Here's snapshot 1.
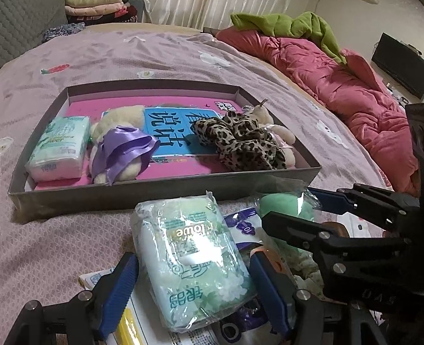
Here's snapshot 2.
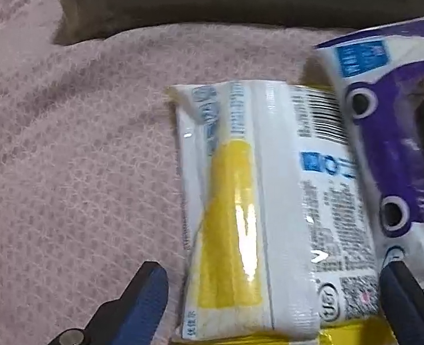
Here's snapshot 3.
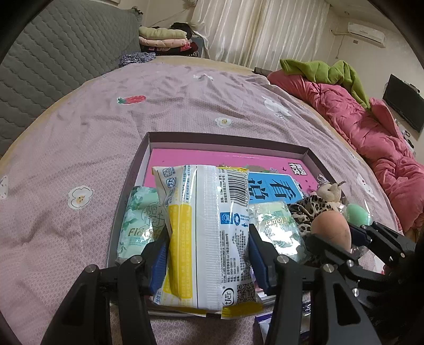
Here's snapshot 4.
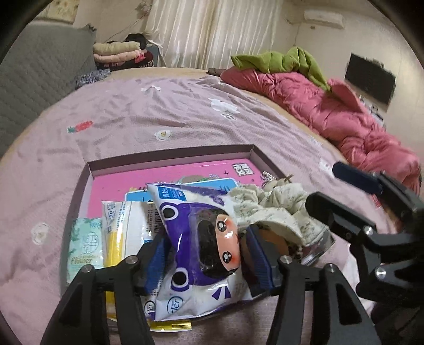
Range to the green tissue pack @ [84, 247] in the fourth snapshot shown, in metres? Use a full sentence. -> The distance between the camera and the green tissue pack @ [84, 247] in the fourth snapshot shown comes out to 0.112 m.
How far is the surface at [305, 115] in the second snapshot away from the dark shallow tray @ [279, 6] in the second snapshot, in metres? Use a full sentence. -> The distance of the surface at [305, 115] in the second snapshot from the dark shallow tray @ [279, 6] in the second snapshot is about 0.059 m.
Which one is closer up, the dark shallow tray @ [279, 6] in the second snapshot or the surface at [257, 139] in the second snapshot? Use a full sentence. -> Of the dark shallow tray @ [279, 6] in the second snapshot and the surface at [257, 139] in the second snapshot, the lower depth value goes to the surface at [257, 139] in the second snapshot.
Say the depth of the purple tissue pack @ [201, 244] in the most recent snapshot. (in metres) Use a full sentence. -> The depth of the purple tissue pack @ [201, 244] in the most recent snapshot is 0.102 m.
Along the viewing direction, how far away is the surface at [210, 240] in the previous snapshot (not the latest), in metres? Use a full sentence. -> Looking through the camera, the surface at [210, 240] in the previous snapshot (not the latest) is about 0.090 m away.
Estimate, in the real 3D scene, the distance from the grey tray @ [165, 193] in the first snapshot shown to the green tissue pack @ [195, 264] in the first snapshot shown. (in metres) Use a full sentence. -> The vector from the grey tray @ [165, 193] in the first snapshot shown to the green tissue pack @ [195, 264] in the first snapshot shown has a length of 0.062 m.
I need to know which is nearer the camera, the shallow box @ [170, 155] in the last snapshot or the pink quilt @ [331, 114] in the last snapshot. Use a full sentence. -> When the shallow box @ [170, 155] in the last snapshot and the pink quilt @ [331, 114] in the last snapshot are compared by distance to the camera, the closer is the shallow box.
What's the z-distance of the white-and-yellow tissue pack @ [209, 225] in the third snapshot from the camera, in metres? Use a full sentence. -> The distance from the camera to the white-and-yellow tissue pack @ [209, 225] in the third snapshot is 0.094 m.
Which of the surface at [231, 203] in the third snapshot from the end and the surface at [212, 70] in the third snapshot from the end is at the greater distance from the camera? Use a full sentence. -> In terms of distance to the camera, between the surface at [231, 203] in the third snapshot from the end and the surface at [212, 70] in the third snapshot from the end the larger belongs to the surface at [212, 70] in the third snapshot from the end.
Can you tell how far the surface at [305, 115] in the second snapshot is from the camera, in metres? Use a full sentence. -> The camera sees the surface at [305, 115] in the second snapshot at a depth of 0.131 m.
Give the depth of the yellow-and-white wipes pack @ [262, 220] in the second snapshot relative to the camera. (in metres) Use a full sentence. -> The distance between the camera and the yellow-and-white wipes pack @ [262, 220] in the second snapshot comes out to 0.108 m.
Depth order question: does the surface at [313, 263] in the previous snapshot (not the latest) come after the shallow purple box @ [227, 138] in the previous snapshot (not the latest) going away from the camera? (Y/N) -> N
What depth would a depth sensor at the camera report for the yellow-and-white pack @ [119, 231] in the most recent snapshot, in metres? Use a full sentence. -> The depth of the yellow-and-white pack @ [119, 231] in the most recent snapshot is 0.108 m.
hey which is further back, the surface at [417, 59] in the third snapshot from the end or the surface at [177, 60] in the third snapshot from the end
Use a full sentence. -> Ranking the surface at [417, 59] in the third snapshot from the end and the surface at [177, 60] in the third snapshot from the end by depth, the farther comes out as the surface at [177, 60] in the third snapshot from the end.
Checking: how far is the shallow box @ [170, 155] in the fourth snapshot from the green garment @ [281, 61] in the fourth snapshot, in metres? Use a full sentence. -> The straight-line distance between the shallow box @ [170, 155] in the fourth snapshot and the green garment @ [281, 61] in the fourth snapshot is 0.983 m.
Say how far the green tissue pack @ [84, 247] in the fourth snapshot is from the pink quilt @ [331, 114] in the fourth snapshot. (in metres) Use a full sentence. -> The distance separating the green tissue pack @ [84, 247] in the fourth snapshot and the pink quilt @ [331, 114] in the fourth snapshot is roughly 0.907 m.
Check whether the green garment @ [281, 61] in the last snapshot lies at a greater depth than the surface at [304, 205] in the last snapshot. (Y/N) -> Y
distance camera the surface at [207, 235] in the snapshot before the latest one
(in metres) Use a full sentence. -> From where the picture was taken, the surface at [207, 235] in the snapshot before the latest one is about 0.091 m away.
